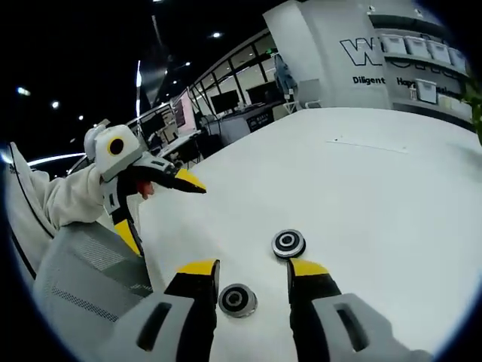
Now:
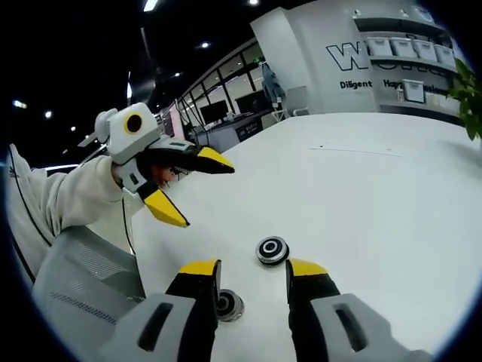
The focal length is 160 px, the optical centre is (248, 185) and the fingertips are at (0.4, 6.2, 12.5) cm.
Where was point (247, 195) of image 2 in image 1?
[260, 186]
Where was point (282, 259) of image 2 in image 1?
[299, 253]
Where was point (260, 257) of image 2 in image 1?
[276, 251]
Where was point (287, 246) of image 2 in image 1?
[304, 240]
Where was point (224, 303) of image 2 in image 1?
[237, 298]
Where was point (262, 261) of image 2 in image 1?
[278, 255]
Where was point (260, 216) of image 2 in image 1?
[275, 208]
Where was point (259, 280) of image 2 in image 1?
[274, 275]
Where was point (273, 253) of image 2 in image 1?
[290, 247]
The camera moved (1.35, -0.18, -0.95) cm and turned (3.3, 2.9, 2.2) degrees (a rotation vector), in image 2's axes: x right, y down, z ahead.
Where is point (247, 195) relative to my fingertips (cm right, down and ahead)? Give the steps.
In image 1: (260, 186)
Lens distortion: small
Without the rotation = (260, 186) rotated by (-3.3, -2.9, -2.2) degrees = (252, 195)
Shift in x = 252 − 247 = 5 px, too small to triangulate
Estimated depth ≈ 36.4 cm
Right of the camera = (x − centre x) × depth / focal length = (247 − 248) × 36.4 / 160 = -0.2 cm
Down from the camera = (y − centre y) × depth / focal length = (195 − 185) × 36.4 / 160 = 2.3 cm
From the fingertips = (right, down, depth) − fingertips = (-0.2, 2.3, 36.4) − (0.4, 6.2, 12.5) = (-0.6, -3.9, 23.9) cm
Would closing now pinch that exact spot? no
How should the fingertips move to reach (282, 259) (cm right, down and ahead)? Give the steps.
In image 1: (299, 253)
Lens distortion: too large to triangulate
Estimated depth ≈ 18.4 cm
Right of the camera ≈ 4.3 cm
Down from the camera ≈ 9.3 cm
From the fingertips = (right, down, depth) − fingertips = (4.3, 9.3, 18.4) − (0.4, 6.2, 12.5) = (3.9, 3.1, 5.9) cm
Would closing now pinch that exact spot? no
